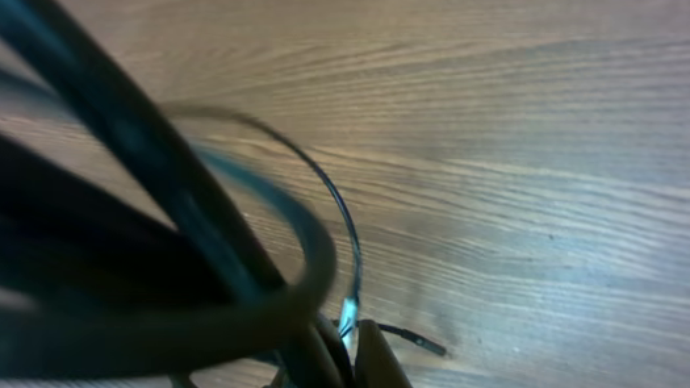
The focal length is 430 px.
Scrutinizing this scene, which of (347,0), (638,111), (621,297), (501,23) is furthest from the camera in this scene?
(347,0)

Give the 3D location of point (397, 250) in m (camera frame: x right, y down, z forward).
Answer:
(0.046, 0.049, 0.375)

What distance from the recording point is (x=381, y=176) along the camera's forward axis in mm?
401

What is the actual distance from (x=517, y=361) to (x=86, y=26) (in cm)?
80.6

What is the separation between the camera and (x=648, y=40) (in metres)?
0.33

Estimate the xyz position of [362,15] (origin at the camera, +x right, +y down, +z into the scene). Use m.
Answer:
(0.019, -0.198, 0.466)

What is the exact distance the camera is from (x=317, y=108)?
1.498ft

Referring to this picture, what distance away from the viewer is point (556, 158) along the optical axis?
1.109 ft

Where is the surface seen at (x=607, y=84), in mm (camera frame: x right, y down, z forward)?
(213, -88, 336)

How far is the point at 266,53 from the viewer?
0.51m

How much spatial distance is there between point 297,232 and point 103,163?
0.35 m

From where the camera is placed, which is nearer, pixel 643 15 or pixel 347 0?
pixel 643 15

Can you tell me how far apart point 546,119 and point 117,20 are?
664 mm

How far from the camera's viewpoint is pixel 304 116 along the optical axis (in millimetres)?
461

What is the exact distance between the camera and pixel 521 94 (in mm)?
365

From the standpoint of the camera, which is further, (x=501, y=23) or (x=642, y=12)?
(x=501, y=23)

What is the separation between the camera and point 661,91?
0.32m

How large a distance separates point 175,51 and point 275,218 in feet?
1.04

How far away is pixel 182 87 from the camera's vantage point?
56.5 cm

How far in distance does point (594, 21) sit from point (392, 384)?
15.66 inches

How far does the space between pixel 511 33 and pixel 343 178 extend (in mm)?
206

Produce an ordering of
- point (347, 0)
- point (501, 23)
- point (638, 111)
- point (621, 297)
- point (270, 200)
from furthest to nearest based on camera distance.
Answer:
point (347, 0)
point (270, 200)
point (501, 23)
point (638, 111)
point (621, 297)
